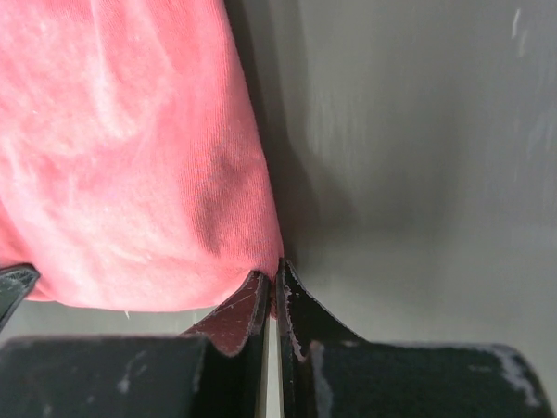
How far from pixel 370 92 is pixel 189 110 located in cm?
6.4

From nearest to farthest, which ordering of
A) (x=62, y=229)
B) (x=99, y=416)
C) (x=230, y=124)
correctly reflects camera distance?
(x=99, y=416) → (x=230, y=124) → (x=62, y=229)

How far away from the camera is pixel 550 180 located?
0.337 ft

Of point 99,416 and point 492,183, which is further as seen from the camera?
point 492,183

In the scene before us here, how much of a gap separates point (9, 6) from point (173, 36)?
84mm

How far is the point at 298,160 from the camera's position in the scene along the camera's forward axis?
0.14 metres

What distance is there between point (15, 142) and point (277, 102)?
0.14 metres

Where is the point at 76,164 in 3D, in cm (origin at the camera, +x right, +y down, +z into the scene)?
(-9.7, -2.1, 17.5)

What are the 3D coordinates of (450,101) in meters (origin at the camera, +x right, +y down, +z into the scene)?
(0.052, -0.032, 0.108)

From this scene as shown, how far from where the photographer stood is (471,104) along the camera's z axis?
106 mm

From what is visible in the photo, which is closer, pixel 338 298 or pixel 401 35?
pixel 401 35

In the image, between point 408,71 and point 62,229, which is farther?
point 62,229

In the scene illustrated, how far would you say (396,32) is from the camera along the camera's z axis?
10.9 cm

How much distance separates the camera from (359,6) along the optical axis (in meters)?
0.11

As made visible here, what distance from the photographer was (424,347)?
3.3cm

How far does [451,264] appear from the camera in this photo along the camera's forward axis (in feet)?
0.41

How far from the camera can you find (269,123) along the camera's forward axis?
0.462ft

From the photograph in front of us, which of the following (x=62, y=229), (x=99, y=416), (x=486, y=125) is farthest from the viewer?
(x=62, y=229)

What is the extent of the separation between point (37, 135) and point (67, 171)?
0.077ft

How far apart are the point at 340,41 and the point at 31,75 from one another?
14.1cm

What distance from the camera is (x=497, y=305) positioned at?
12.2 cm

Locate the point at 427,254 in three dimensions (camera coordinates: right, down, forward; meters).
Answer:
(0.053, 0.016, 0.128)

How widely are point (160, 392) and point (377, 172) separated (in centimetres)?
11.0
